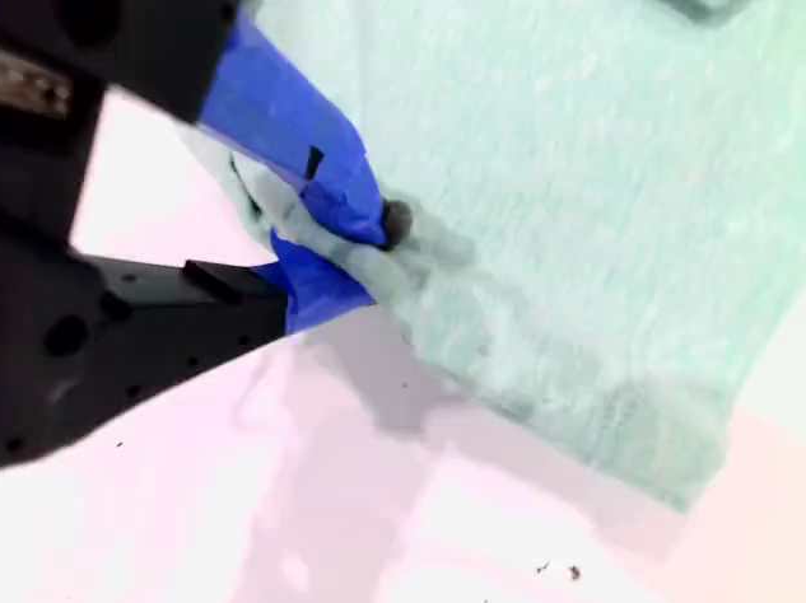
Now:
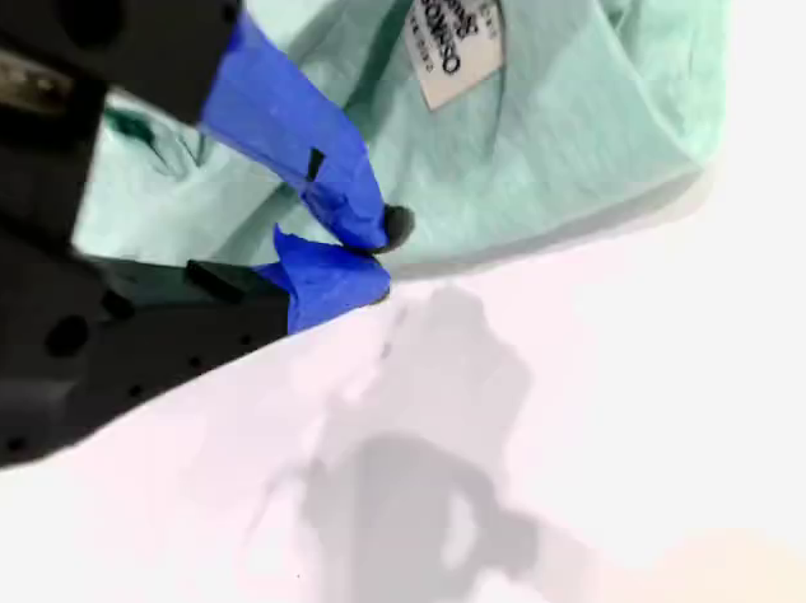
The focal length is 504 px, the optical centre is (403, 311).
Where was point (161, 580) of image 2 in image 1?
[238, 385]
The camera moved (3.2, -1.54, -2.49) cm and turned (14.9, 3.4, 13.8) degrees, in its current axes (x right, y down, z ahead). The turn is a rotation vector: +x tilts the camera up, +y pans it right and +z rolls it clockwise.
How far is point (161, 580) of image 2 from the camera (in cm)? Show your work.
In image 1: (238, 385)
Lens distortion: small
Without the rotation = (238, 385) rotated by (-14.9, -3.4, -13.8) degrees = (230, 577)
Disparity in x = 230 - 161 = 69 px
Pixels from centre = 230 - 403 = -173 px
Depth = (focal length * move right - pixels from centre * move ahead) / disparity = (504 * 3.2 - (-173) * (-2.49)) / 69 = (1612.8 - 430.77) / 69 = 1182.03 / 69 = 17.1 cm
